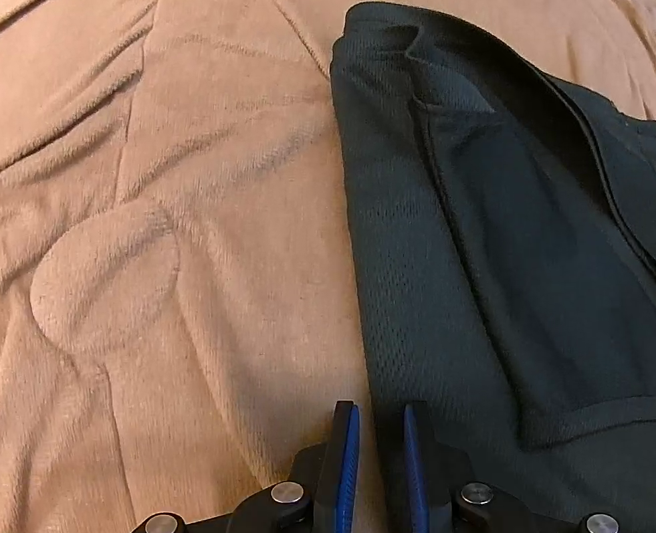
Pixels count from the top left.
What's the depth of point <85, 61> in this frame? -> About 145mm.
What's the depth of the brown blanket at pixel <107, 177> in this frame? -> About 131mm.
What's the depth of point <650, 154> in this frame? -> About 208mm.
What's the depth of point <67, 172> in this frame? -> About 127mm.
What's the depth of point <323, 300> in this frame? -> About 136mm.
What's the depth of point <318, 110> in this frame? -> About 161mm.
